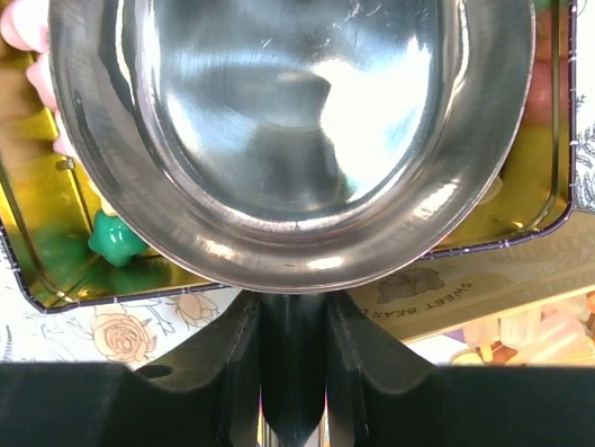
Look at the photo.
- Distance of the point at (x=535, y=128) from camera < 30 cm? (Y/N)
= Y
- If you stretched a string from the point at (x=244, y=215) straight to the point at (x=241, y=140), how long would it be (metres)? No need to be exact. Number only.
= 0.02
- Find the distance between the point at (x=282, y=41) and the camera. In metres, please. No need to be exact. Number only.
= 0.11
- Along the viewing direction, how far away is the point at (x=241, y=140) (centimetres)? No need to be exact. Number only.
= 11
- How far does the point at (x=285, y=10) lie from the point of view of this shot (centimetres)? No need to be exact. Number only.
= 11
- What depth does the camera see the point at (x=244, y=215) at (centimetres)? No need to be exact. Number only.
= 11
